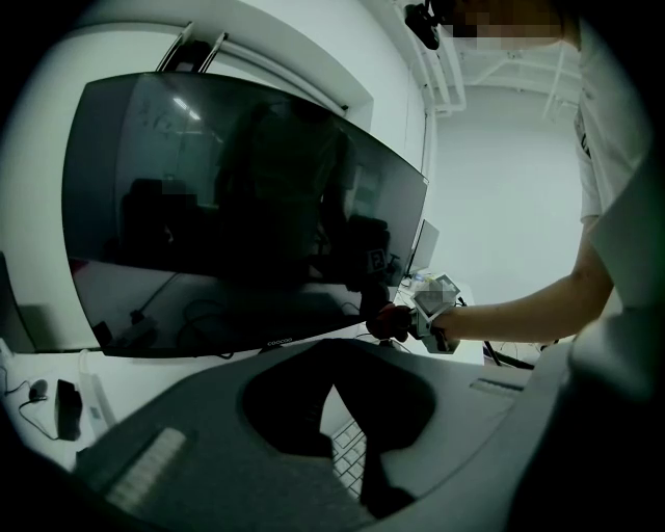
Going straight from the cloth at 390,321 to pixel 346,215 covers 27.2 cm.
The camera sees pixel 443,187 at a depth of 146.8 cm.
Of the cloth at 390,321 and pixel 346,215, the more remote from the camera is the cloth at 390,321.
